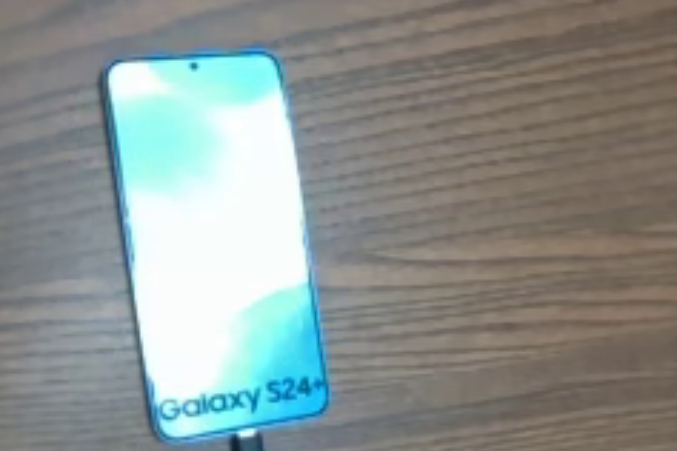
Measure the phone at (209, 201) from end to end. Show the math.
Physical size: about 15.6 cm
Edge pixels: (189, 56), (243, 429)
Apparent size = sqrt((243 - 189)^2 + (429 - 56)^2) = 377 px
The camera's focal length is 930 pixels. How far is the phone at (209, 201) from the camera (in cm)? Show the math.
Depth = focal length * physical size / apparent size = 930 * 15.6 / 377 = 38.5 cm
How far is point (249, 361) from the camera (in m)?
0.387
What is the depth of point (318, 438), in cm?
40.4
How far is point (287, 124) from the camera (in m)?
0.397
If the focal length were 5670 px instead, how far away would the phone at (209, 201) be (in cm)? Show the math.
Depth = focal length * physical size / apparent size = 5670 * 15.6 / 377 = 234.6 cm
